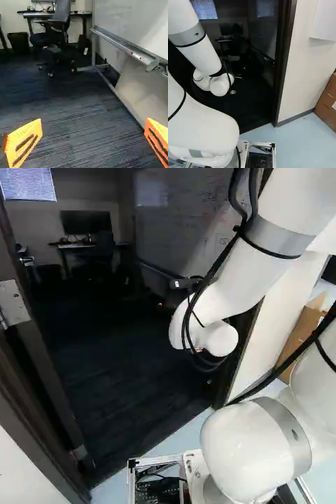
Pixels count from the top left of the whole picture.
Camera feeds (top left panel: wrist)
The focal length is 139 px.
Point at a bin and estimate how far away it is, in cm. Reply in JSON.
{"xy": [18, 43], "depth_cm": 280.4}
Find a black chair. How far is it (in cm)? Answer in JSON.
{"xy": [63, 7], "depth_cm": 195.1}
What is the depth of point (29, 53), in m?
2.984
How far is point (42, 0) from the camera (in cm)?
264.8
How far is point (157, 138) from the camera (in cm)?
15.1
